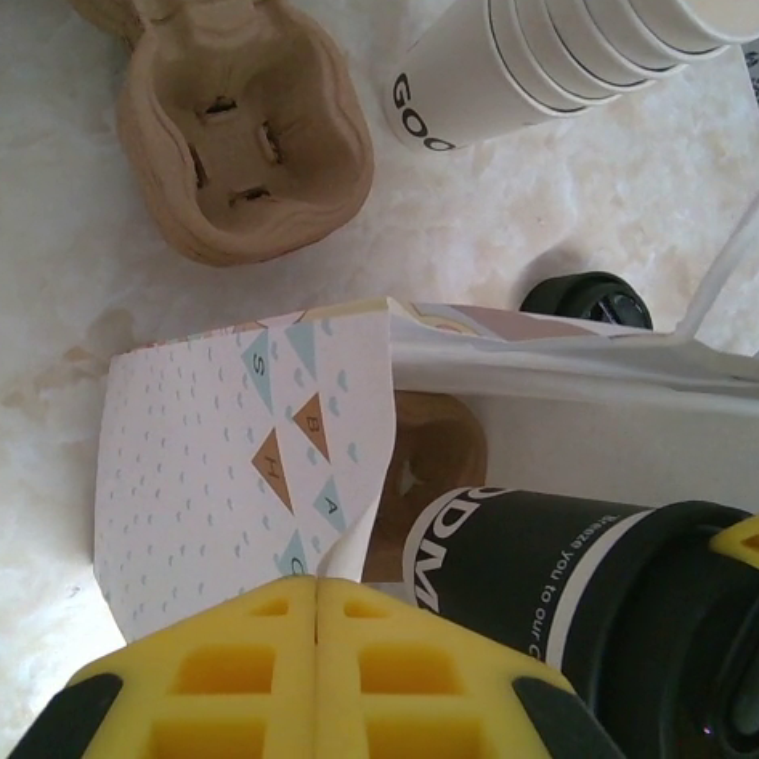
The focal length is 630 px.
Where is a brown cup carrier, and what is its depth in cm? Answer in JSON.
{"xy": [246, 133], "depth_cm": 31.5}
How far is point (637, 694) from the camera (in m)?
0.147
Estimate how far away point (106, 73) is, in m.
0.320
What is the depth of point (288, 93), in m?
0.305
